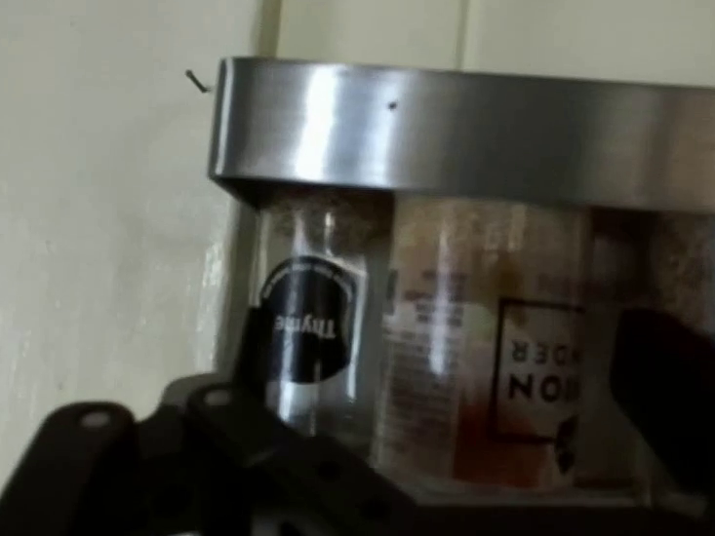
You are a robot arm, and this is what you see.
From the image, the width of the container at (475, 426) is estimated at 40 mm.
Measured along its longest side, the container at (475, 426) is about 56 mm.
